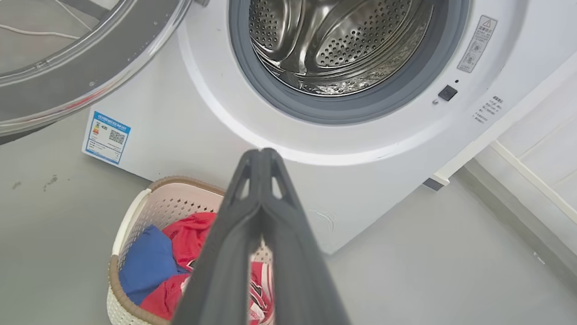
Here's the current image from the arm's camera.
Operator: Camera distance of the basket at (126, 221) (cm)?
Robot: 40.0cm
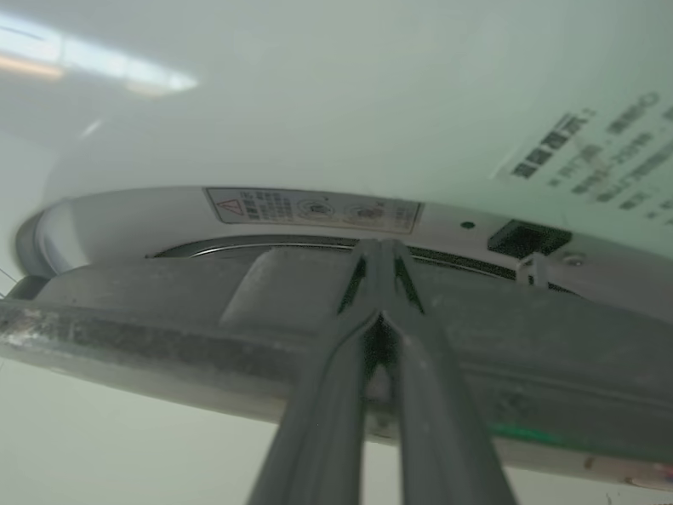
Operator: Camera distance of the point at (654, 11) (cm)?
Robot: 5.3cm
